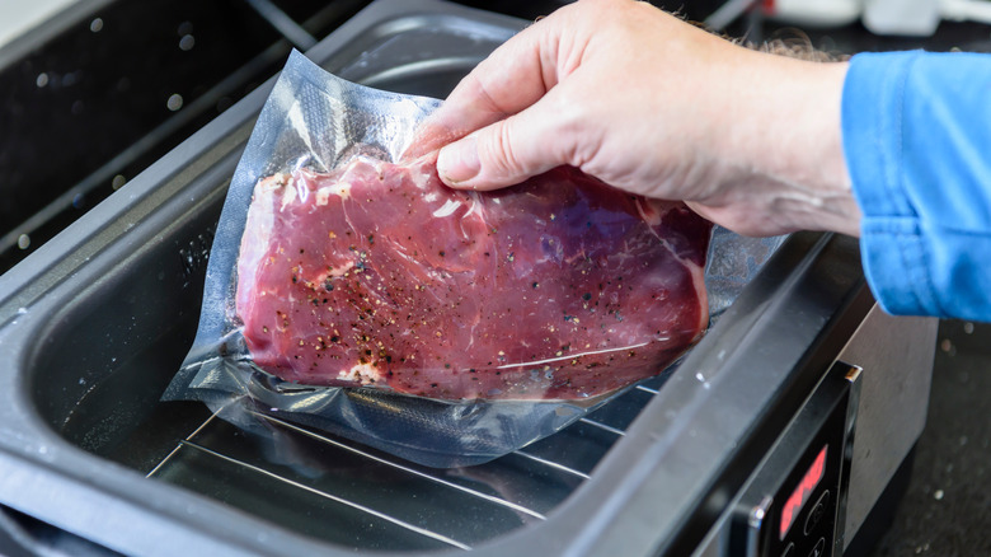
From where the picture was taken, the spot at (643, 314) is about 24.4 in away.
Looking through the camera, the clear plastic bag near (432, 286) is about 24.2 in away.
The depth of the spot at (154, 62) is 31.0 in.
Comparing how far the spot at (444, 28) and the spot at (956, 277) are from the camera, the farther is the spot at (444, 28).
